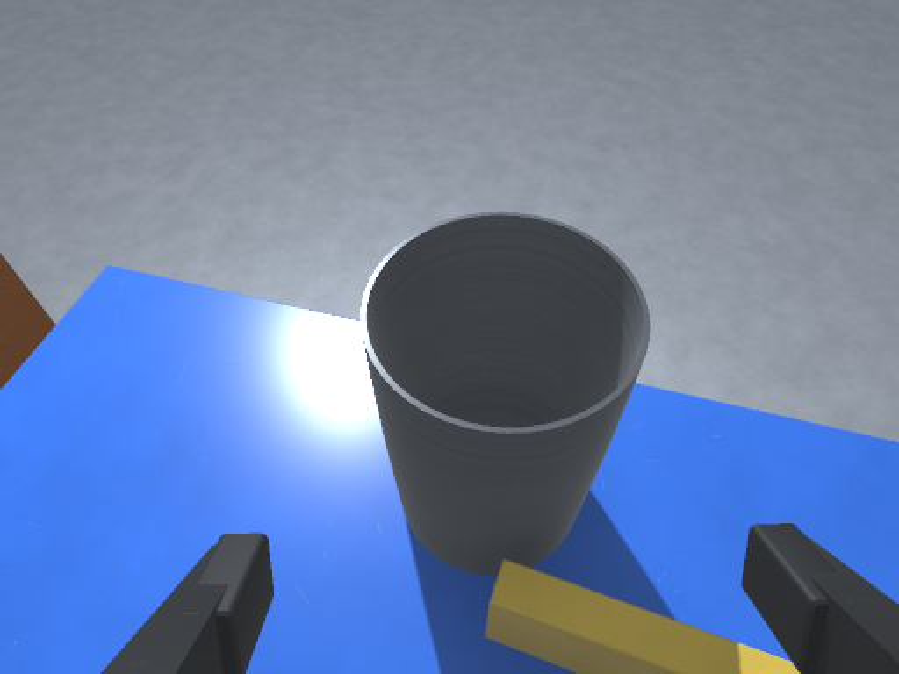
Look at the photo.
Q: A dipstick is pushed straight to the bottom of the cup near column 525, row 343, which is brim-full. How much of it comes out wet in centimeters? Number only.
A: 12.3
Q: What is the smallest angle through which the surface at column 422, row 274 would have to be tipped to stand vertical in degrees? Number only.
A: 1
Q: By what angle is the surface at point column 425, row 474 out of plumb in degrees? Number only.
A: 1
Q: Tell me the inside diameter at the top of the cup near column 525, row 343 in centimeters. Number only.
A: 8.4
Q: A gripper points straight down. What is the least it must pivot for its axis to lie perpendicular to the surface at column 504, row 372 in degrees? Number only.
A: 88
